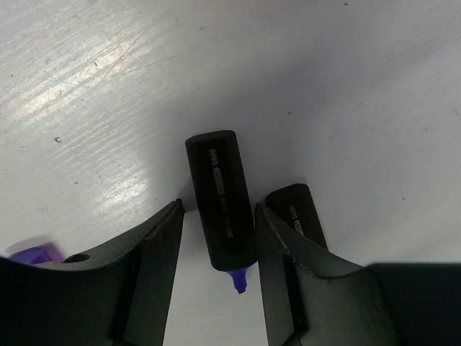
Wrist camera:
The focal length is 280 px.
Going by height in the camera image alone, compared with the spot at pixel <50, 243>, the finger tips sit higher.
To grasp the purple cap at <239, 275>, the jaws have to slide right.
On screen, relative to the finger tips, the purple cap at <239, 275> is lower.
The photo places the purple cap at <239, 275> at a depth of 0.15 m.
